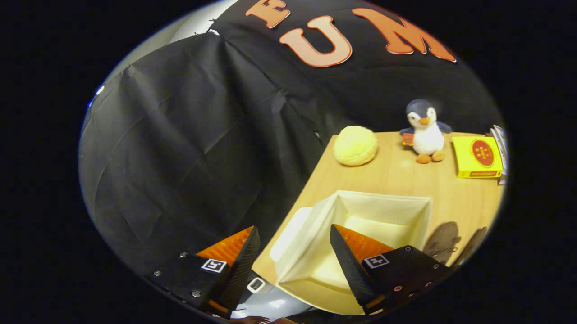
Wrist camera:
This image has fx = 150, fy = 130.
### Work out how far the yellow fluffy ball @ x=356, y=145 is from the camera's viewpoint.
0.484 m.

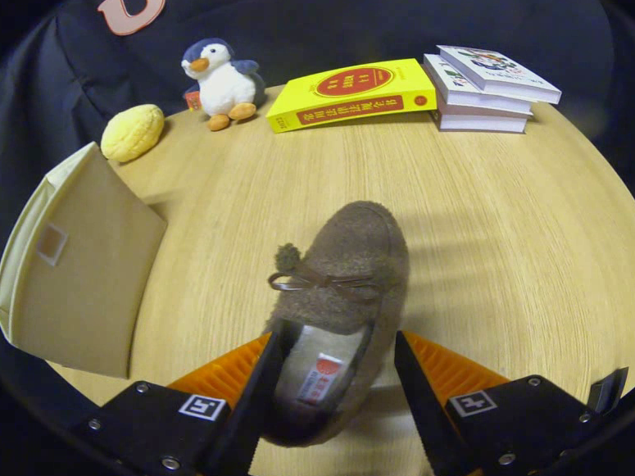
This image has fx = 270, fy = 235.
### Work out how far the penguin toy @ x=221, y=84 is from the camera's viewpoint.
0.409 m.

